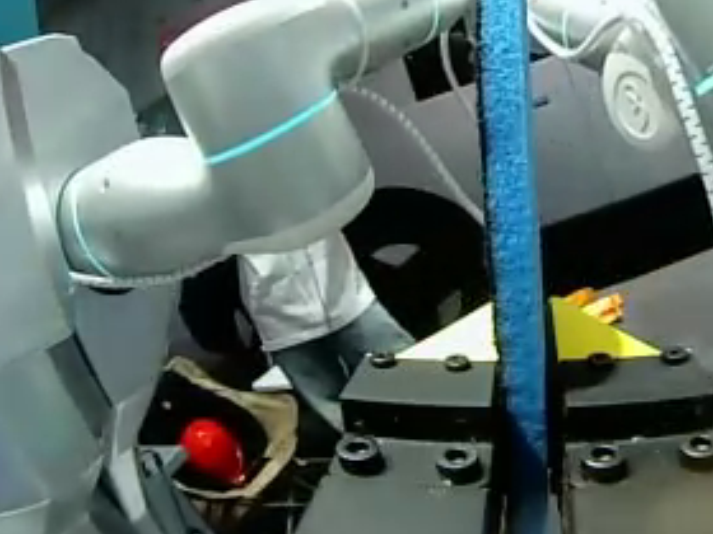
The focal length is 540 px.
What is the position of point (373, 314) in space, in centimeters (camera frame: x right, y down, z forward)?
(4.5, 14.2, 164.3)

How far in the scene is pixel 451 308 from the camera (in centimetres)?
286.8

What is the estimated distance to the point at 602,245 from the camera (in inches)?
97.73

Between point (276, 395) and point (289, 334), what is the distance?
61.2 centimetres

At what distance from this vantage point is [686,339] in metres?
0.663

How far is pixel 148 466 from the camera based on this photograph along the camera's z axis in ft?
3.496

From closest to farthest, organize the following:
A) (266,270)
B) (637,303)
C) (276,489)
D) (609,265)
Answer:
(637,303)
(266,270)
(276,489)
(609,265)

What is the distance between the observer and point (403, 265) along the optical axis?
2869mm

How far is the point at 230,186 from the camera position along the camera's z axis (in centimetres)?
39.1

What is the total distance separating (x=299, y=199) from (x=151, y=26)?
7500 mm

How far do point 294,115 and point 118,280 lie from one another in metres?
0.238

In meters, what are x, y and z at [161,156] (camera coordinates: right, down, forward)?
(-0.163, -0.078, 0.421)

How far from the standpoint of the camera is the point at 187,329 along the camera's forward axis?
3747 millimetres

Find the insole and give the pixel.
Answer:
(513,288)

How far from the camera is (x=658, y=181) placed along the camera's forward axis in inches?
89.72

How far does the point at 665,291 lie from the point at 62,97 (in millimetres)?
925

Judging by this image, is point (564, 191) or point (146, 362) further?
point (564, 191)

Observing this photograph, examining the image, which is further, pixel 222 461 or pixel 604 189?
pixel 604 189
